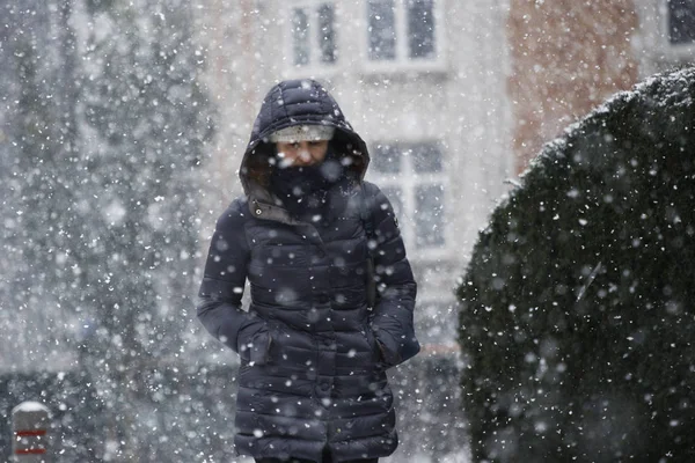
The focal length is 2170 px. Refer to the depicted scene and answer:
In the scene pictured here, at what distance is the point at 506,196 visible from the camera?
35.6ft

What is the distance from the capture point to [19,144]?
22.9m

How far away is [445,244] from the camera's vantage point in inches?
1196

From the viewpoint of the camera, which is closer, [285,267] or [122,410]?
[285,267]

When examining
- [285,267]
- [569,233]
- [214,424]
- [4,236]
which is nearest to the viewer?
[285,267]

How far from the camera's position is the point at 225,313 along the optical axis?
7.29 metres

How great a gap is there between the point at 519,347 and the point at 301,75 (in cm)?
2033

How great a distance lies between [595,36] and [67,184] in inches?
358

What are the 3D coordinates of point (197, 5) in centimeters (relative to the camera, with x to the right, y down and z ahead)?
(-197, -297, 2848)

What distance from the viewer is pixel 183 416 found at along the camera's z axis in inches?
761

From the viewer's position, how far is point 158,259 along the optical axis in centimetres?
2181

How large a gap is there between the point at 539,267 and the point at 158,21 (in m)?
15.5

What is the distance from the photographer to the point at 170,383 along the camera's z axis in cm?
2048

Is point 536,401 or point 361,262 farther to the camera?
point 536,401

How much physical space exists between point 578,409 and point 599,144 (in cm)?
128

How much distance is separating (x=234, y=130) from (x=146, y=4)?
4.52 metres

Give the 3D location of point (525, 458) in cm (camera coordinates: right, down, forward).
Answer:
(87, 111, 1064)

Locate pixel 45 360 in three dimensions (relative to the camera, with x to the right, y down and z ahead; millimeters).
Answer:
(-3423, 1465, 24641)

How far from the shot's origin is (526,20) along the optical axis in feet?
96.6

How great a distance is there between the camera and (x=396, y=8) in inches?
1259

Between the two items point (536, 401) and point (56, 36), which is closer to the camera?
point (536, 401)

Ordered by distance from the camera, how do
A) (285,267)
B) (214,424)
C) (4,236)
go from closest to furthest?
(285,267), (214,424), (4,236)

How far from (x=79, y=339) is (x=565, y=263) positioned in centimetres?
1246
